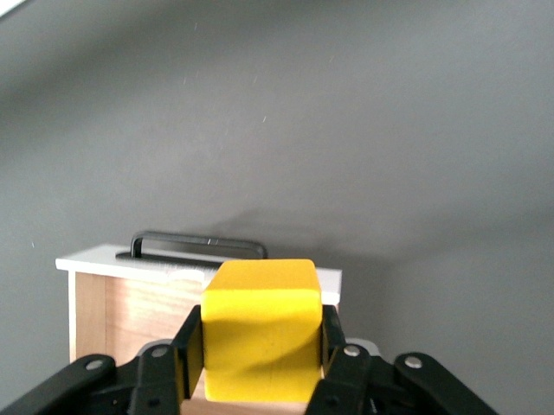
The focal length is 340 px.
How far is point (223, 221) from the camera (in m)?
0.513
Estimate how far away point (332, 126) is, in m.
0.459
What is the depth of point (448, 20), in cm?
41.1
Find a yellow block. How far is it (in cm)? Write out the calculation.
Pixel: (260, 309)
Endpoints: (202, 330), (319, 330)
Apparent size = 319 − 202 = 117 px
Actual size ≈ 4.8 cm
Distance = focal length × actual size / apparent size = 340 × 4.8 / 117 = 13.9 cm
